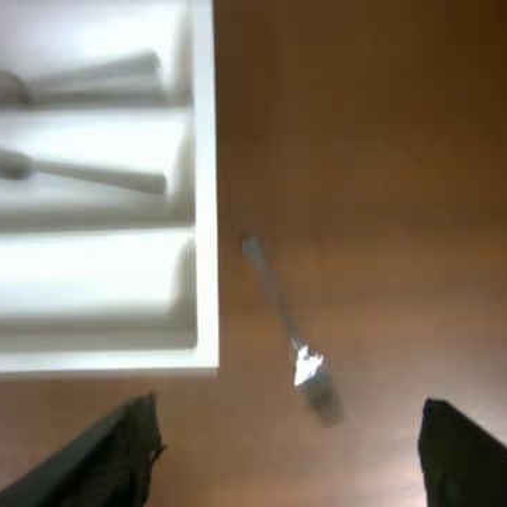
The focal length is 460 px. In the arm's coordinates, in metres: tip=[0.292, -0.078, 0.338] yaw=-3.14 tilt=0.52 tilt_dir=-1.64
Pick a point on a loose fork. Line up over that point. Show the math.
Loose fork: at (290, 331)
Where the gripper would land: (269, 319)
Error right in the picture ≈ 0.021 m
Error up in the picture ≈ -0.011 m
Picture right, in the arm's axes = (cos(yaw), sin(yaw)) = (cos(-3.14), sin(-3.14)) = (-1.000, -0.002)
Picture up, in the arm's axes = (-sin(yaw), cos(yaw)) = (0.002, -1.000)
Move = error right · picture right + error up · picture up = 0.021 · (-1.000, -0.002) + (-0.011) · (0.002, -1.000) = (-0.021, 0.011) m
Goal = tip + move = (0.292, -0.078) + (-0.021, 0.011) = (0.271, -0.067) m
Distance to move = √((-0.021)² + 0.011²) = 0.024 m
Already lined up (within 0.02 m)? 0.024 ≥ 0.02, so no
